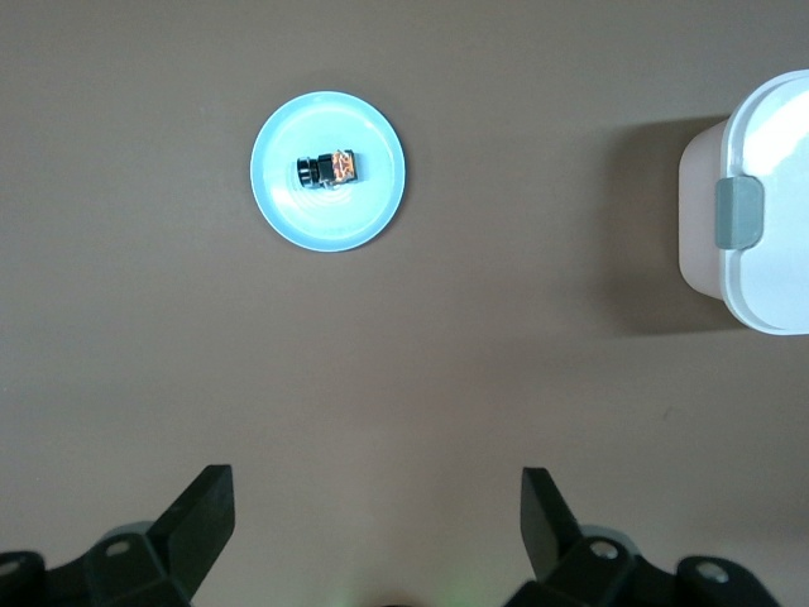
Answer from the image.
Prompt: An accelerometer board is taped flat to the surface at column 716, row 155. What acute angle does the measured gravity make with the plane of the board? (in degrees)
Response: 14

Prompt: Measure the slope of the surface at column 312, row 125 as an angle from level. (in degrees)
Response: 2

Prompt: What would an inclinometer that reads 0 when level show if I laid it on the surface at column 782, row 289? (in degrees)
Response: 2

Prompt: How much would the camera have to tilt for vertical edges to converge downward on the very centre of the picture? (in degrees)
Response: 9

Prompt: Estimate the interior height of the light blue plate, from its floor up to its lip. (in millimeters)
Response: 10

